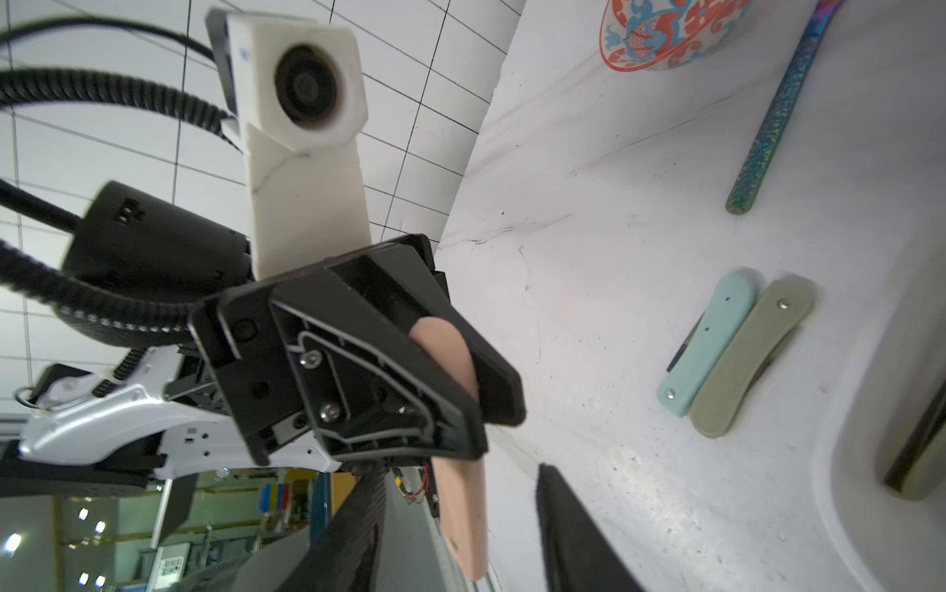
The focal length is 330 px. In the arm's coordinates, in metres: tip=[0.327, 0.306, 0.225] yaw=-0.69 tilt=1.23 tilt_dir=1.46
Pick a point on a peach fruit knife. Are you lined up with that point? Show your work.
Peach fruit knife: pixel (458, 507)
Going straight down, the gripper lands at: (471, 485)
Offset right in the picture ≈ -0.014 m
Offset up in the picture ≈ -0.006 m
Picture right, in the arm's axes = (cos(yaw), sin(yaw)) = (cos(-0.69), sin(-0.69)) = (0.771, -0.637)
Picture up, in the arm's axes = (-sin(yaw), cos(yaw)) = (0.637, 0.771)
Move = offset right × picture right + offset up × picture up = -0.014 × (0.771, -0.637) + (-0.006) × (0.637, 0.771) = (-0.015, 0.004) m
New position = tip + move = (0.327, 0.306) + (-0.015, 0.004) = (0.312, 0.310) m
Distance to move = √((-0.015)² + 0.004²) = 0.016 m
Lined up (within 0.02 m)? 0.016 < 0.02, so yes
